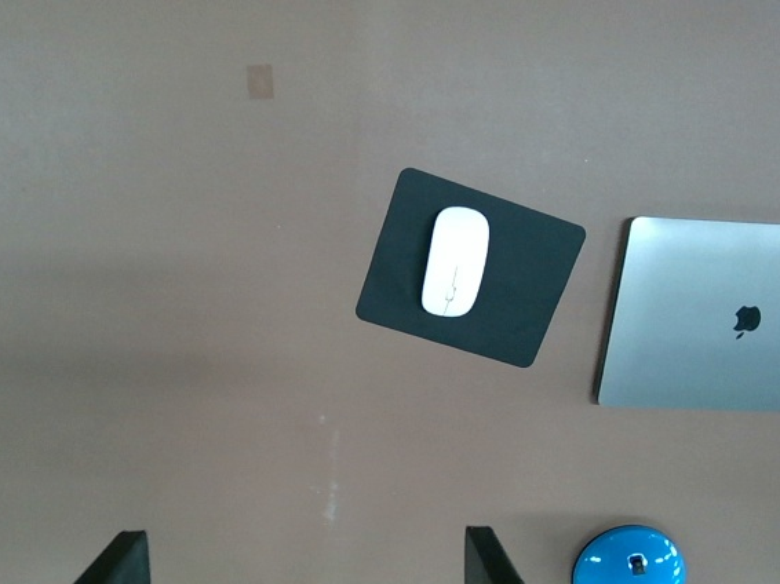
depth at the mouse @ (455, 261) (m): 0.54
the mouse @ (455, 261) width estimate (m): 0.06
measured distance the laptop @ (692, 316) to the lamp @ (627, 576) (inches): 13
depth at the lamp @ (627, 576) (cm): 65
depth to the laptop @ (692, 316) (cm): 58
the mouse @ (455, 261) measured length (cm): 11
